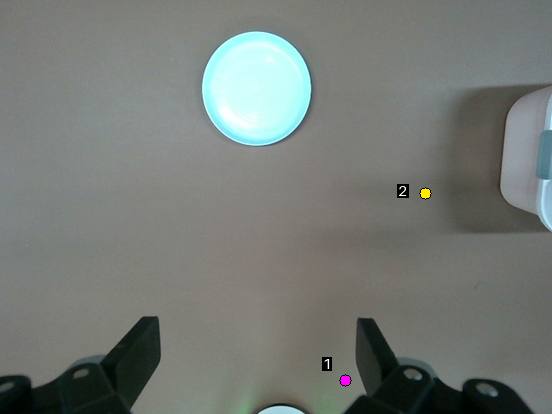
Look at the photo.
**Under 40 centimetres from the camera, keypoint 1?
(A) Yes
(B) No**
B

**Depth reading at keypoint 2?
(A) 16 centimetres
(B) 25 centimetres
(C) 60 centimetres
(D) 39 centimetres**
C

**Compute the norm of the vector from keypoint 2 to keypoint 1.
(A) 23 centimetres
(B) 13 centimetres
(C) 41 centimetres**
C

